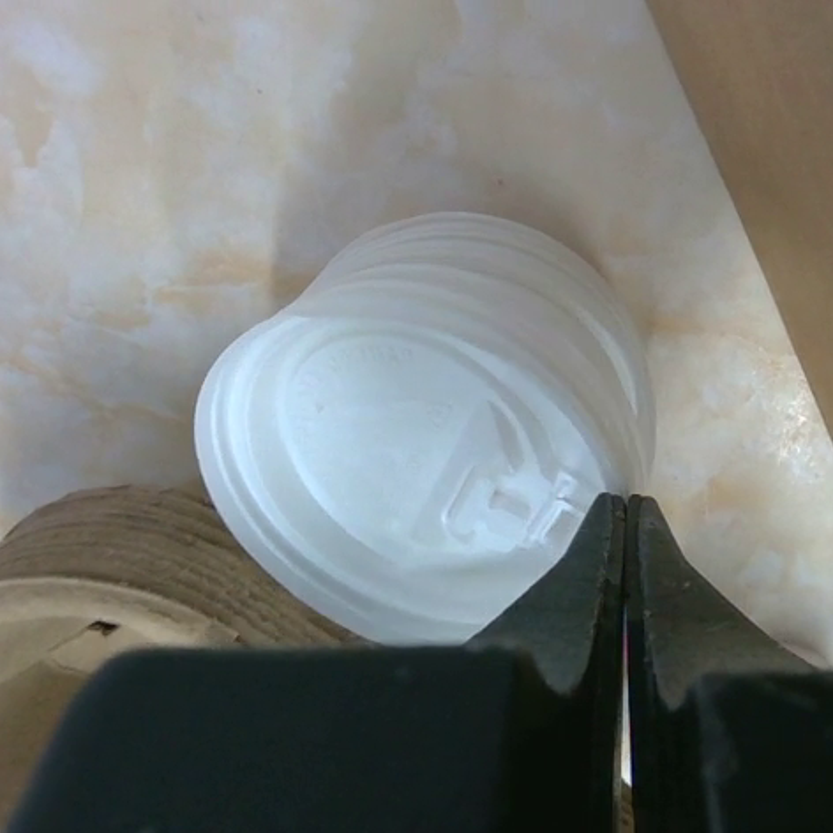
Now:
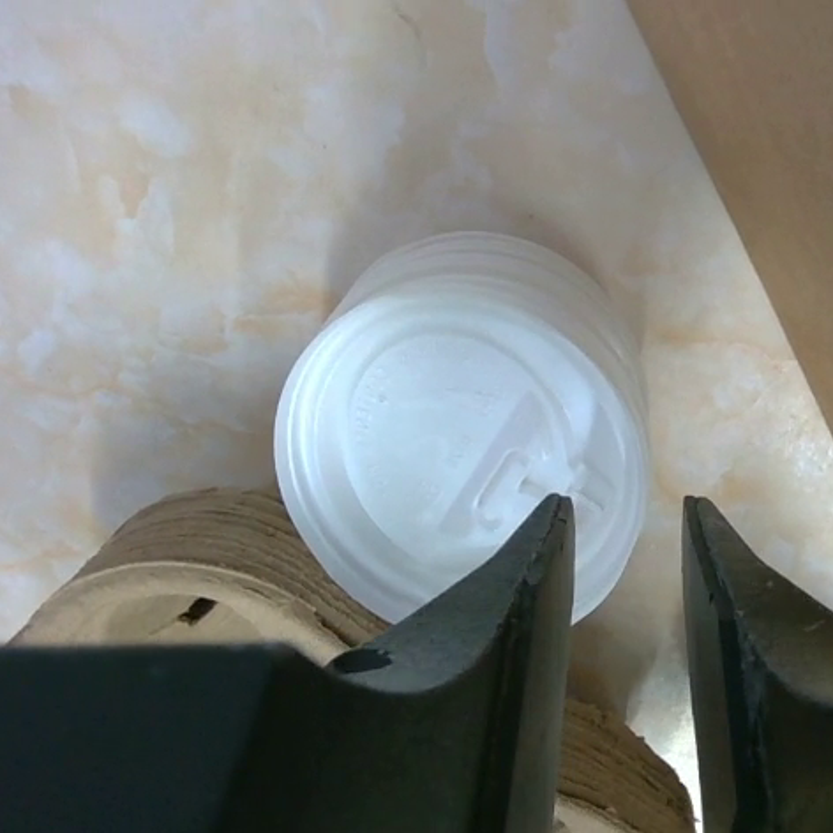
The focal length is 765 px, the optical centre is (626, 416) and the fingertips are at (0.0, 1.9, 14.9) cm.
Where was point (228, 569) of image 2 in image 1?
[131, 587]
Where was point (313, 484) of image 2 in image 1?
[250, 482]
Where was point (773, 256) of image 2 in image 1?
[776, 244]
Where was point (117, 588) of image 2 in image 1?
out of view
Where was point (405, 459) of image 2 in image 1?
[357, 465]
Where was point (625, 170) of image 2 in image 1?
[611, 133]
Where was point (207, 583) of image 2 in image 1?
[104, 604]
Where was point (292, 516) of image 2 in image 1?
[223, 518]
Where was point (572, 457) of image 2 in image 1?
[548, 469]
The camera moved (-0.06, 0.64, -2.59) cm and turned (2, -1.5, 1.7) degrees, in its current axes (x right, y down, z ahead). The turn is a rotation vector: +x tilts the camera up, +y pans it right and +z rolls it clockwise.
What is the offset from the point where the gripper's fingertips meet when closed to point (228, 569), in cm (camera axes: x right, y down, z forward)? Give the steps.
Same point in image 1: (131, 587)
Lens distortion: small
Corrected for the turn = (131, 587) rotated by (-2, 1.5, -1.7) degrees = (160, 626)
Disparity in x = 160 - 228 = -68 px
Pixels from centre = 160 - 626 = -466 px
Depth = (focal length * move right - pixels from centre * move ahead) / disparity = (765 * (-0.06) - (-466) * (-2.59)) / (-68) = (-45.9 - 1206.94) / (-68) = -1252.84 / (-68) = 18.4 cm
Right of the camera = (x - centre x) * depth / focal length = (228 - 626) * 18.4 / 765 = -9.6 cm
Down from the camera = (y - centre y) * depth / focal length = (569 - 416) * 18.4 / 765 = 3.7 cm
Offset = (right, down, depth) - fingertips = (-9.6, 3.7, 18.4) - (0.0, 1.9, 14.9) = (-9.6, 1.8, 3.5) cm
Between the fingers? no
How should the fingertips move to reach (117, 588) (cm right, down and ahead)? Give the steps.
Same point in image 1: out of view, so can't triangulate
Estimated depth: about 17.2 cm
Right of the camera: about -11.6 cm
Down from the camera: about 3.9 cm
Offset = (right, down, depth) - fingertips = (-11.6, 3.9, 17.2) - (0.0, 1.9, 14.9) = (-11.6, 2.0, 2.3) cm
Between the fingers? no
